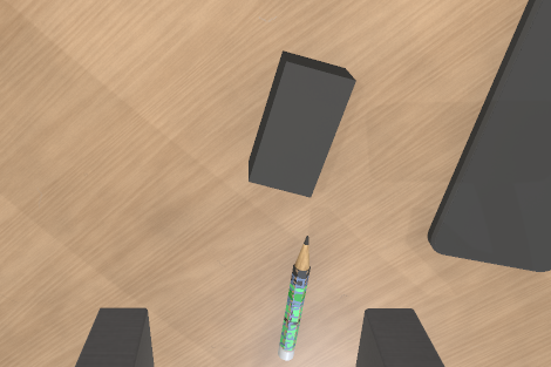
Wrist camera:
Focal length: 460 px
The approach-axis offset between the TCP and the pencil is 13.5 cm.
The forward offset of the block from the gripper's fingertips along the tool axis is 12.4 cm.
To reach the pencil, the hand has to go right.
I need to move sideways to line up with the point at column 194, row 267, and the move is 2.6 cm to the left.
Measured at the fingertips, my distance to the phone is 19.1 cm.
